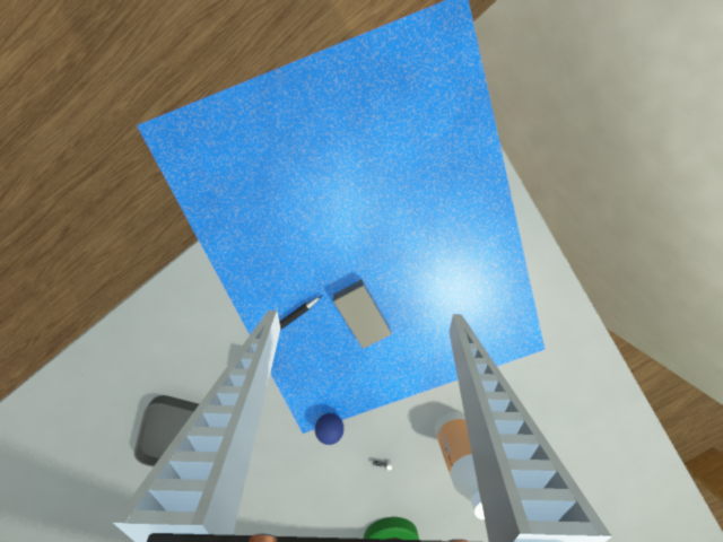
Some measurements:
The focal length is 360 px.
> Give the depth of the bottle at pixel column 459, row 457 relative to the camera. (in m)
0.446 m.
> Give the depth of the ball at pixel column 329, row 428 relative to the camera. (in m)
0.467 m.
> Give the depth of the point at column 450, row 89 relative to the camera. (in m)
0.379 m.
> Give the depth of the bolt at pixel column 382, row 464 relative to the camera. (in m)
0.527 m.
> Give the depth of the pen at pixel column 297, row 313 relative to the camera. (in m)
0.439 m.
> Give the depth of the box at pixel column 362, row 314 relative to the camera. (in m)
0.430 m.
